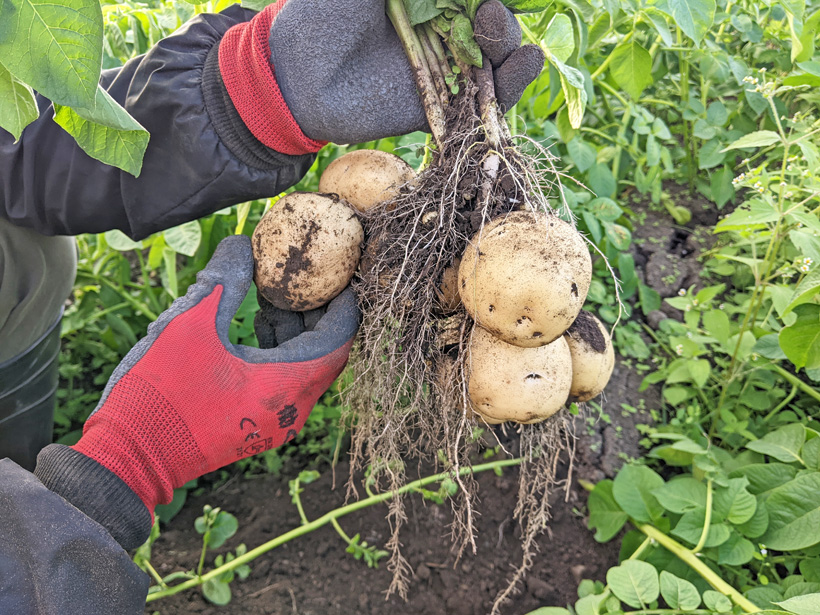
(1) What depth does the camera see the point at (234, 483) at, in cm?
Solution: 79.4
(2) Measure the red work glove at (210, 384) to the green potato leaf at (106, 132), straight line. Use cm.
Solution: 16.5
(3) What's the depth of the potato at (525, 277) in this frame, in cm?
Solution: 47.8
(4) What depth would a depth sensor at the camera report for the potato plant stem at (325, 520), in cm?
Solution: 71.1
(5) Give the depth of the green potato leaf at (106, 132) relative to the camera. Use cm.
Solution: 44.3
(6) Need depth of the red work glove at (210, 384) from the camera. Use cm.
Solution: 50.9
